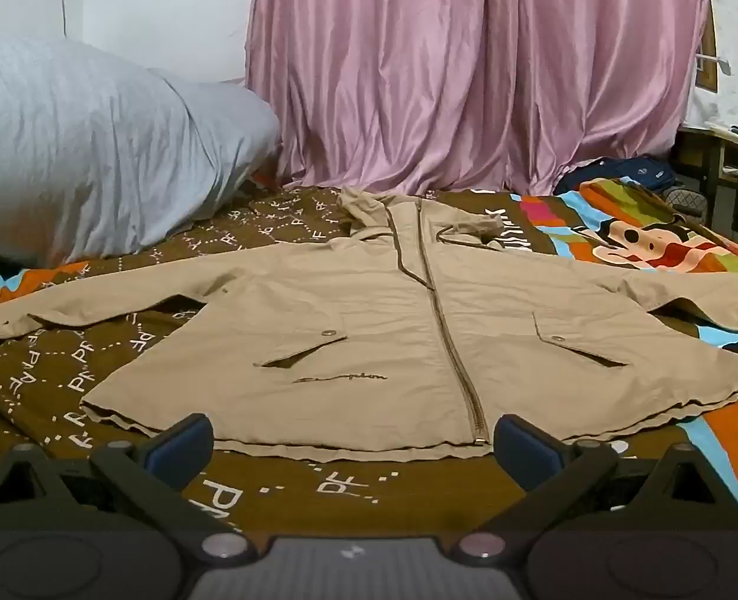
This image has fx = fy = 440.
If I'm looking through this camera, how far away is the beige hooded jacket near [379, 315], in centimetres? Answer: 50.6
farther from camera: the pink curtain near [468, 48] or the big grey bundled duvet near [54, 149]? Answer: pink curtain
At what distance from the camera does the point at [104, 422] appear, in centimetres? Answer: 28.5
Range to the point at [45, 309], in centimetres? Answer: 47.9
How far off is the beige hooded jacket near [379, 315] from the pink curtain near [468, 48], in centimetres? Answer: 110.7
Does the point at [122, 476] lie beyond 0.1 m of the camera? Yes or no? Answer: No.
